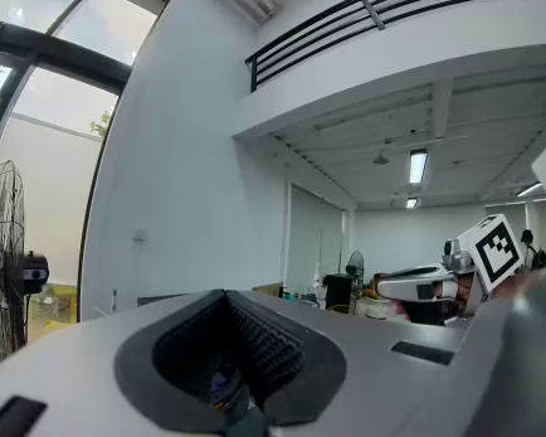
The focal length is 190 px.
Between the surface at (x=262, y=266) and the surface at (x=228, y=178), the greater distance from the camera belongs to the surface at (x=262, y=266).
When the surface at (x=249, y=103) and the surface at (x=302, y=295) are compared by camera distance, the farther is the surface at (x=302, y=295).
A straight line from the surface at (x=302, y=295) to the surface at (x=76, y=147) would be 13.0 ft long.
